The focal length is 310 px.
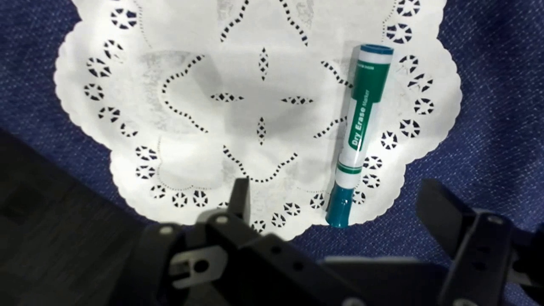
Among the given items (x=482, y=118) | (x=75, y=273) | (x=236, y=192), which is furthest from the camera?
(x=75, y=273)

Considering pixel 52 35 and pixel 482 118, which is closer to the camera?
pixel 52 35

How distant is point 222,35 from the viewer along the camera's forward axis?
0.188 meters

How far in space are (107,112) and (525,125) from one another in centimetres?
28.6

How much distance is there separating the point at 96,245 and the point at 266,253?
1.363 meters

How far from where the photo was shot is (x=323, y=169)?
22.9cm

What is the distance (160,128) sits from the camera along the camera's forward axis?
0.210 metres

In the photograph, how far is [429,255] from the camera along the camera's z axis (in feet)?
0.888

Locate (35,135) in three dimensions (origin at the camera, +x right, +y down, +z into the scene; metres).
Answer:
(-0.161, -0.012, 0.210)

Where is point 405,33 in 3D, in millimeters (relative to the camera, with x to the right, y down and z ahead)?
(80, -74, 192)

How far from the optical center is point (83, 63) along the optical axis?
0.631 ft

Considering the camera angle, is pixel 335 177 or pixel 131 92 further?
pixel 335 177

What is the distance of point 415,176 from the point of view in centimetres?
23.5

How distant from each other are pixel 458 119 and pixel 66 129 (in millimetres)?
267

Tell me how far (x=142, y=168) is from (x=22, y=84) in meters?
0.089

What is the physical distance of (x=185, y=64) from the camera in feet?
0.638

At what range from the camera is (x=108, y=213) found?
1154 mm
